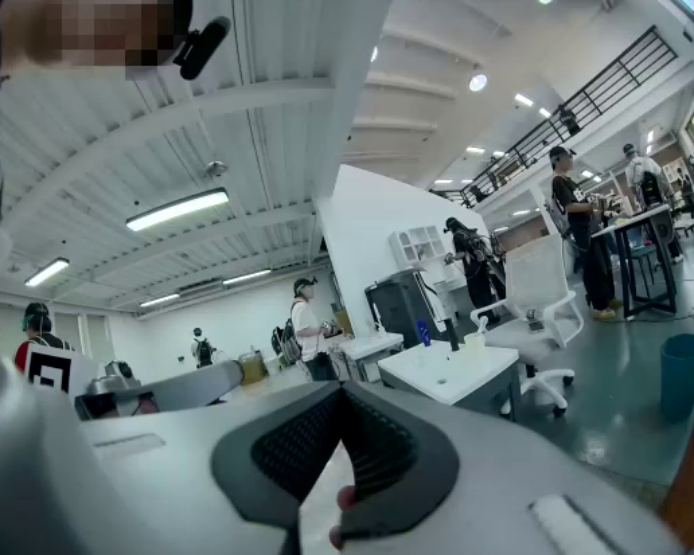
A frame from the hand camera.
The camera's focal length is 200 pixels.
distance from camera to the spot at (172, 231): 7.6 feet
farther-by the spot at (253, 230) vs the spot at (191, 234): 2.4 feet
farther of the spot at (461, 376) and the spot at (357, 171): the spot at (357, 171)
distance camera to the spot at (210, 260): 12.1 feet
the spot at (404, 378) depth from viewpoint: 2.8 feet
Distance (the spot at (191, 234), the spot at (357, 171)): 10.4 feet
